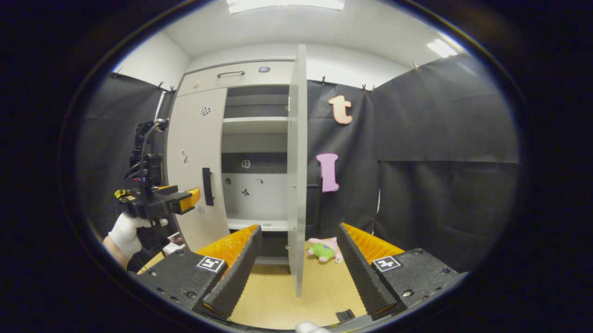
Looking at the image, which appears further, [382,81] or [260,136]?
[382,81]

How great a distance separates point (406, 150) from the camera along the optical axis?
0.655 metres

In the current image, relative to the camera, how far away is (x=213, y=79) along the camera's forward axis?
30.2cm

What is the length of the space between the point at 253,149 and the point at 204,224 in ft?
1.271

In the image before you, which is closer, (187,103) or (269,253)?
(187,103)

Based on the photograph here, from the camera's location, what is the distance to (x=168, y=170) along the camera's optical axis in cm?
33.9

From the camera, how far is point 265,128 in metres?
0.492

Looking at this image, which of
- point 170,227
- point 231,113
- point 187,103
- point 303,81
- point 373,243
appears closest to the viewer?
point 373,243

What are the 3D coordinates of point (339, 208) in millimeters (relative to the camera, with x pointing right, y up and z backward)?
(282, -192, -885)

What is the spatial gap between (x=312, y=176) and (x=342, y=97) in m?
0.584

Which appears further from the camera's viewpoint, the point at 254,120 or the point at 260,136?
the point at 260,136

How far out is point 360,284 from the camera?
0.223ft

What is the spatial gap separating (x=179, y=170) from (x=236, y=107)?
14.35 inches

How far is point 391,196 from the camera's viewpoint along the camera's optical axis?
80.9 centimetres

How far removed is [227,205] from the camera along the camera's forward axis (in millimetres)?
649

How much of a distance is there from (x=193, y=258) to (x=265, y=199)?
23.79 inches

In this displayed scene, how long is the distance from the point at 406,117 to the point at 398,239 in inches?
32.40

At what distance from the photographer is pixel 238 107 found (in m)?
0.526

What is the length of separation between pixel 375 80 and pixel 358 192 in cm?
97.2

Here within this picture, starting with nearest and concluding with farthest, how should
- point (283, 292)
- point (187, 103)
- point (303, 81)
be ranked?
point (303, 81)
point (187, 103)
point (283, 292)

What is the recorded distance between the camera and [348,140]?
2.652 feet

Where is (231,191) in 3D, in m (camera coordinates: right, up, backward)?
(-0.274, -0.052, -0.639)

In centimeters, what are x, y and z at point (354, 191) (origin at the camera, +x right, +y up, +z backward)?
(37.5, -7.5, -88.3)
